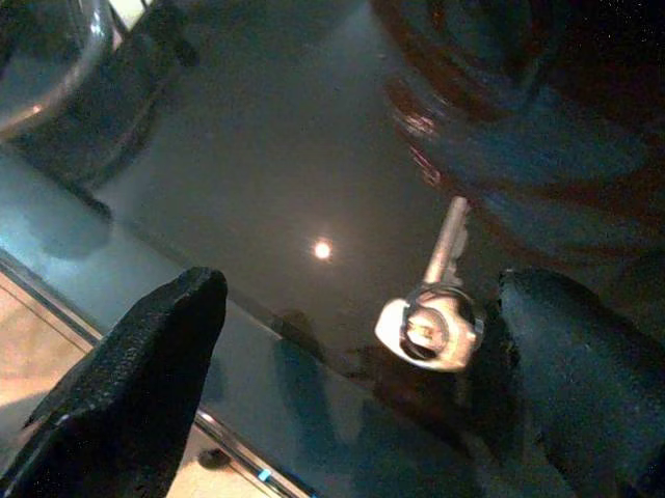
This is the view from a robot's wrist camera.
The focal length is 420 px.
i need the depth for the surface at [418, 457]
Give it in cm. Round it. 12 cm.
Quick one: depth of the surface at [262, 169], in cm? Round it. 16 cm.
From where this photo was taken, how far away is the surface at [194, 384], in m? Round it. 0.08 m.
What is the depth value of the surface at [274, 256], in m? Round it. 0.15 m.
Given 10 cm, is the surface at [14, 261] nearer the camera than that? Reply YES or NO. NO.
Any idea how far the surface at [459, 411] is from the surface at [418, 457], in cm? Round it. 2 cm.
